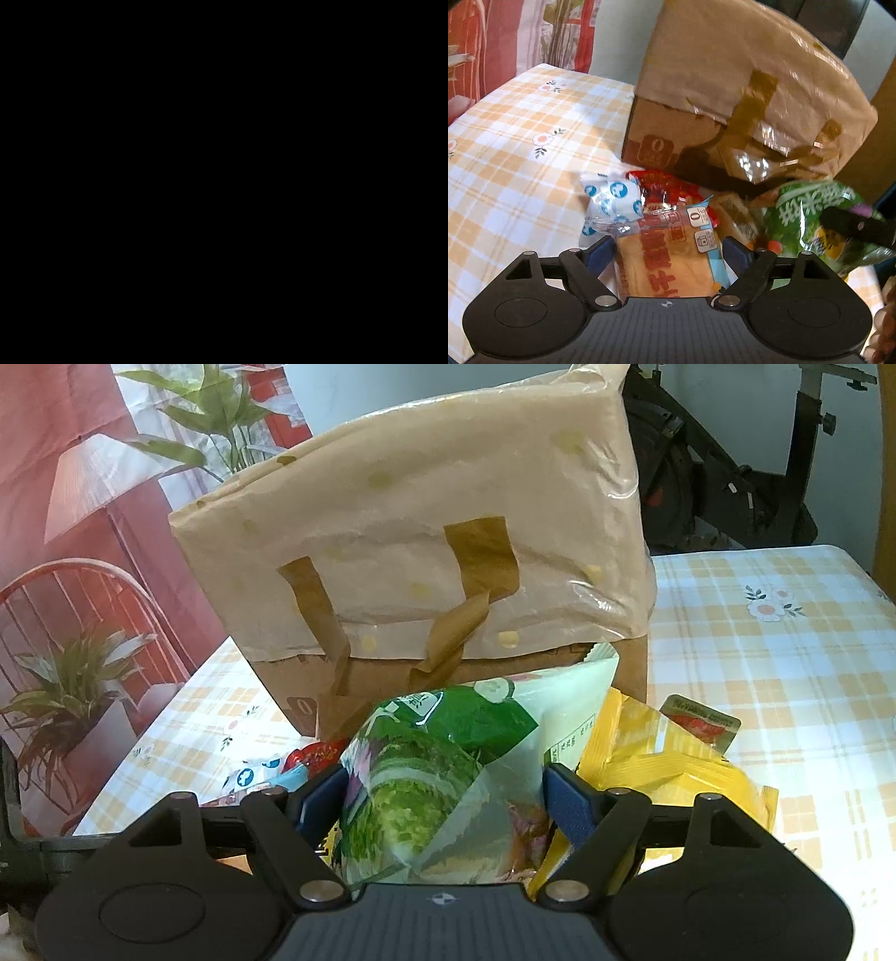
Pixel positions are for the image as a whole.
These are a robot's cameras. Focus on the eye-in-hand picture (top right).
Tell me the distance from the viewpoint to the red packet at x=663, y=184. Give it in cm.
23.0
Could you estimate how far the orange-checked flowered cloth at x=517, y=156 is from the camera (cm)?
20.6
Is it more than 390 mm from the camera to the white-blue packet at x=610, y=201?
Nope
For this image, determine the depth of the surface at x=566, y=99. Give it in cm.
31.6
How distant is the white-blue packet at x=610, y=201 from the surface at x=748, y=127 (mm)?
152
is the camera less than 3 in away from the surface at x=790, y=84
Nope
